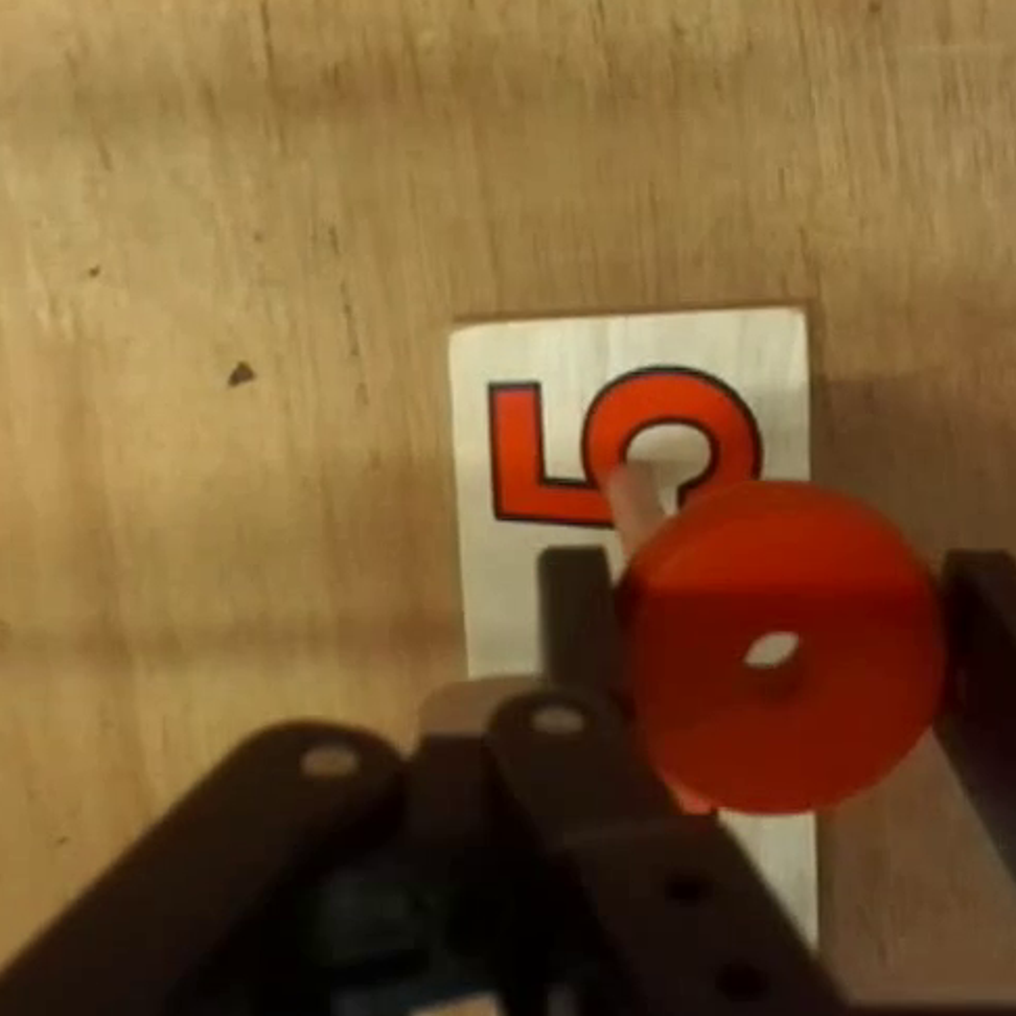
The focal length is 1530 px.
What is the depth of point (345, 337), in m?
0.24
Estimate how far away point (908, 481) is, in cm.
24.1
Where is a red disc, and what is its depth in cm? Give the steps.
Location: (835, 690)
Endpoints: (762, 479), (791, 815)
Size in pixels = √((791 - 762)² + (815 - 479)²) = 337 px
Actual size ≈ 3.5 cm
Distance = focal length × actual size / size in pixels = 1530 × 3.5 / 337 = 15.9 cm
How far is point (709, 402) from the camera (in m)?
0.24
